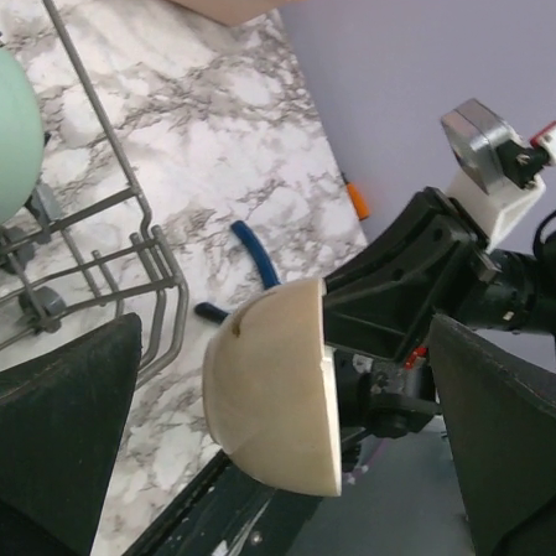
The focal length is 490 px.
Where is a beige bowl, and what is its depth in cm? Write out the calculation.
Pixel: (270, 398)
Edge pixels: (261, 294), (277, 487)
Size in pixels = √((277 − 261)² + (487 − 294)²) = 194 px
Physical size ≈ 9.4 cm
Distance from the camera = focal length × physical size / size in pixels = 490 × 9.4 / 194 = 23.7 cm
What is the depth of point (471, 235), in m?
0.27
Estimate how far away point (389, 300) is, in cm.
29.5
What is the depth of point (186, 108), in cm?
52.4
